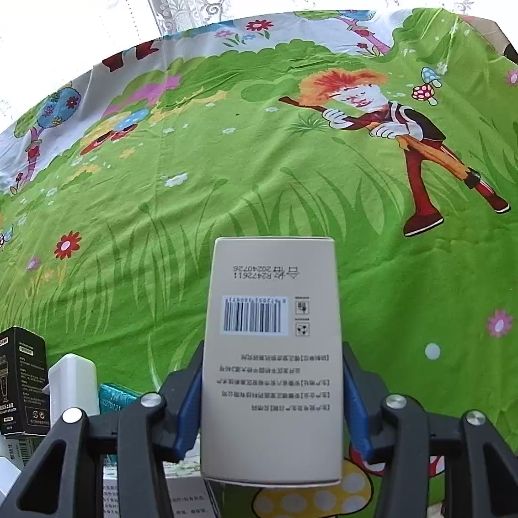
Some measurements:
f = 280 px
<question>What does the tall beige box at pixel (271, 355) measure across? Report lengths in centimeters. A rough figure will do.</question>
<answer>Around 5 cm across.</answer>
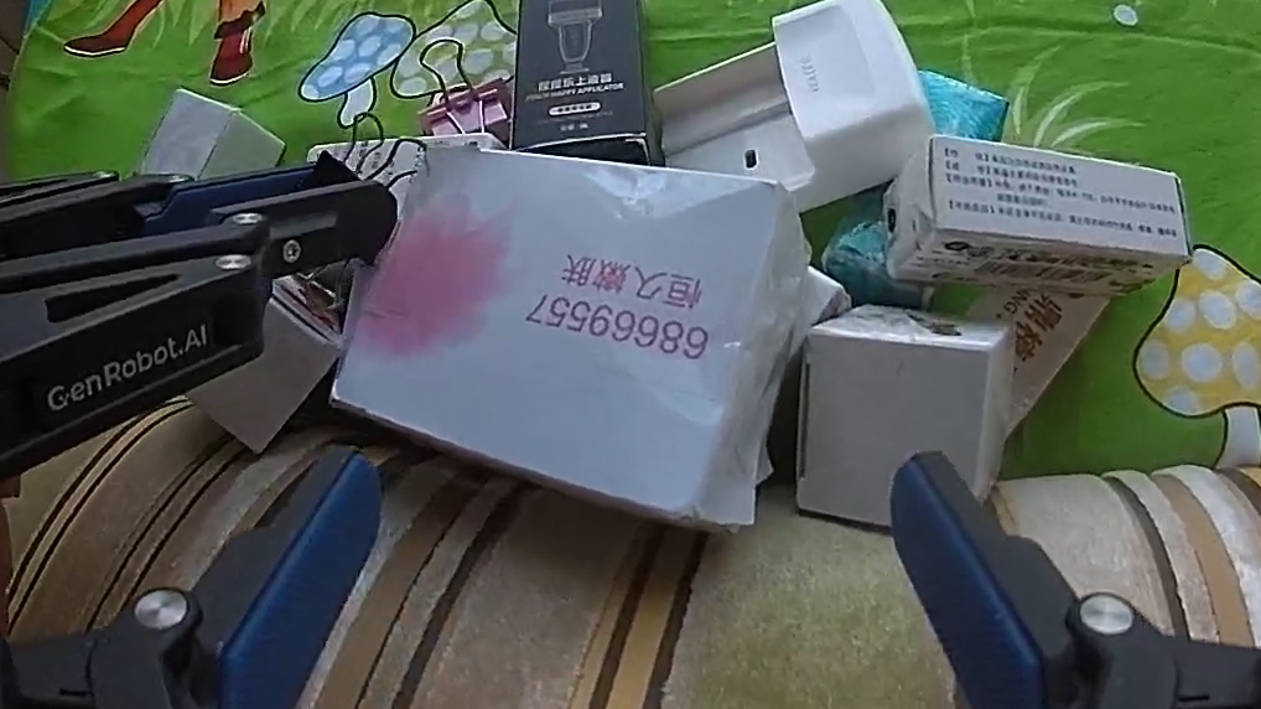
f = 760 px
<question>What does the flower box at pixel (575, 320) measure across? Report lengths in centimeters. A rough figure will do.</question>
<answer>Around 6 cm across.</answer>
